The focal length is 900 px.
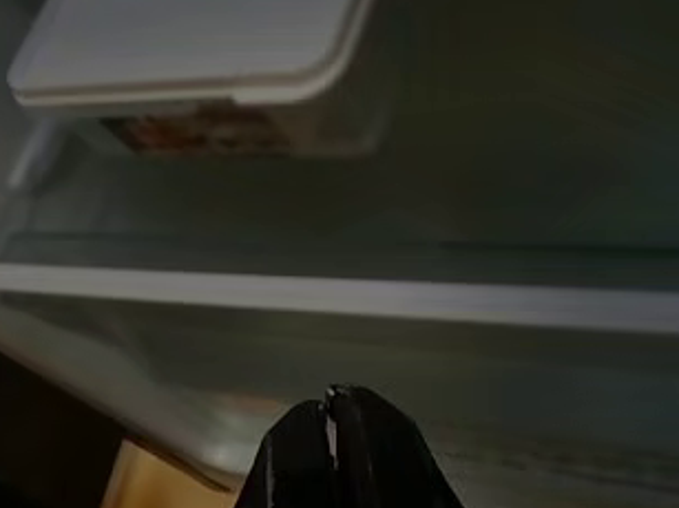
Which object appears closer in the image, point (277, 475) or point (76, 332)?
point (277, 475)

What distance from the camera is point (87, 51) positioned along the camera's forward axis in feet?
1.008

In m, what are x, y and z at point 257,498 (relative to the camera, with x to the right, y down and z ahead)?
(-0.008, 0.023, 0.082)

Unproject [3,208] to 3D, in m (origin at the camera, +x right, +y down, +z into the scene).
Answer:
(-0.145, -0.020, 0.375)

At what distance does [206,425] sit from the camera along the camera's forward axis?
458 millimetres

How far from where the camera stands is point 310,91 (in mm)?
269

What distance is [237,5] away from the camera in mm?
289

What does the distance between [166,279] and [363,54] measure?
93 mm

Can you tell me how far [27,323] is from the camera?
0.376 metres

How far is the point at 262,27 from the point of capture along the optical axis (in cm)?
28.0

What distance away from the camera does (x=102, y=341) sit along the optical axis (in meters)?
0.374

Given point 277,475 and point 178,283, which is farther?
point 178,283

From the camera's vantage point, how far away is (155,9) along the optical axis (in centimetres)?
30.4

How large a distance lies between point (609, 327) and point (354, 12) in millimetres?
122

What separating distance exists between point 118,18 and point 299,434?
252 millimetres

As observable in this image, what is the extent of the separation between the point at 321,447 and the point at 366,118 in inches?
8.20

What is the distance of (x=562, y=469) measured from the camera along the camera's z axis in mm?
367

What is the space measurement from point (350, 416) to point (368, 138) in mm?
206

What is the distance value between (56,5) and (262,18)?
0.097m

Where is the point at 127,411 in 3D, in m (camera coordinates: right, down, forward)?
(-0.104, 0.077, 0.431)
